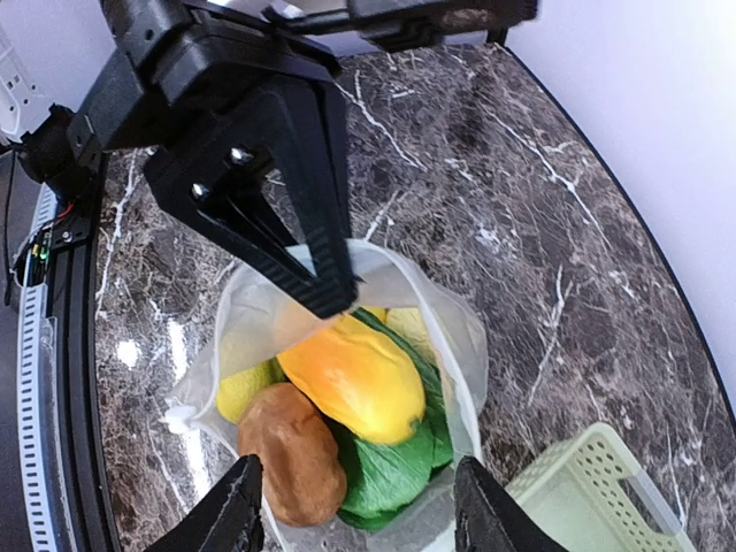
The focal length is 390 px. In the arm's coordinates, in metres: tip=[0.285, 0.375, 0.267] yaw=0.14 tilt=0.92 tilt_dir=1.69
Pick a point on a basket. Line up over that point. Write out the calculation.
Basket: pixel (587, 491)
Spot straight below the gripper: (353, 468)
Offset right in the image ≈ 0.227 m
Offset up in the image ≈ -0.044 m
Image right, in the arm's axes = (cos(yaw), sin(yaw)) = (cos(0.14), sin(0.14)) = (0.990, 0.140)
Image up, in the arm's axes = (-sin(yaw), cos(yaw)) = (-0.140, 0.990)
Move = offset right × image right + offset up × image up = 0.227 × (0.990, 0.140) + (-0.044) × (-0.140, 0.990) = (0.231, -0.012) m
Goal = tip + move = (0.285, 0.375) + (0.231, -0.012) = (0.516, 0.363) m
Length of the move = √(0.231² + (-0.012)²) = 0.231 m
Lined up before moving (within 0.02 m)? 0.231 ≥ 0.02, so no
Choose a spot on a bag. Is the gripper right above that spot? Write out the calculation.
Bag: pixel (277, 316)
Spot straight below the gripper: (353, 468)
Offset right in the image ≈ -0.035 m
Offset up in the image ≈ 0.067 m
Image right, in the arm's axes = (cos(yaw), sin(yaw)) = (cos(0.14), sin(0.14)) = (0.990, 0.140)
Image up, in the arm's axes = (-sin(yaw), cos(yaw)) = (-0.140, 0.990)
Move = offset right × image right + offset up × image up = -0.035 × (0.990, 0.140) + 0.067 × (-0.140, 0.990) = (-0.044, 0.061) m
Goal = tip + move = (0.285, 0.375) + (-0.044, 0.061) = (0.241, 0.436) m
Length of the move = √((-0.044)² + 0.061²) = 0.075 m
Lined up (within 0.02 m)? 0.075 ≥ 0.02, so no
